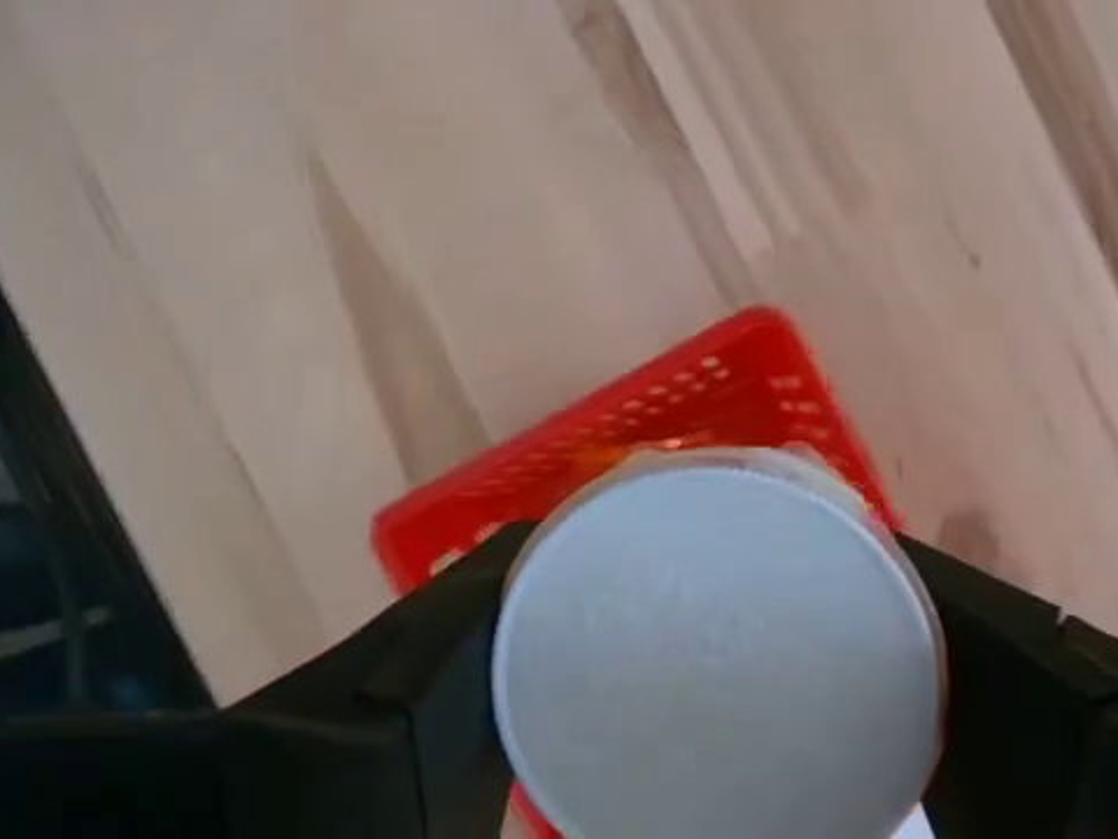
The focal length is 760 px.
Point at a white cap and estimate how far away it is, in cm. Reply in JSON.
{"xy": [718, 651], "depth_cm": 7.4}
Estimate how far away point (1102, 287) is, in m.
0.21
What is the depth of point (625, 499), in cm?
7.4
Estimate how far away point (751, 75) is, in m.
0.21
